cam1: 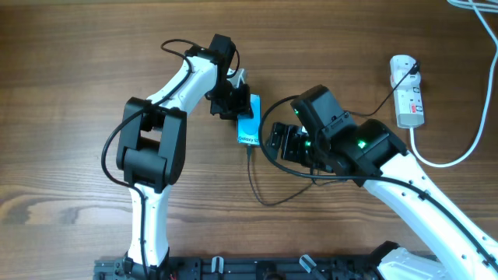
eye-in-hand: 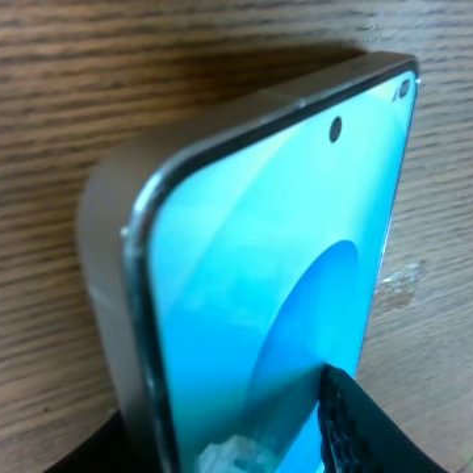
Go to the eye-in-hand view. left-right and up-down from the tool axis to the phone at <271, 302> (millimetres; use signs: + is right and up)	3, 33
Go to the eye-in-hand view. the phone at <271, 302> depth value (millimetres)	68
